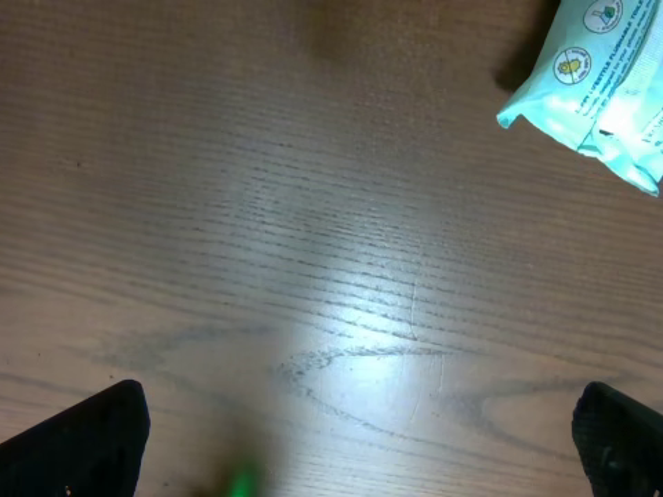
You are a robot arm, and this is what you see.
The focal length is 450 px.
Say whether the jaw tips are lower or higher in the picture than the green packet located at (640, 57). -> lower
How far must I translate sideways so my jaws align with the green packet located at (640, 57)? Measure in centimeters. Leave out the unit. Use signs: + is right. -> 10.4
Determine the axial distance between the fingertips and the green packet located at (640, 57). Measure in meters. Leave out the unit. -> 0.106
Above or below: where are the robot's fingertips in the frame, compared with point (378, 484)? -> above
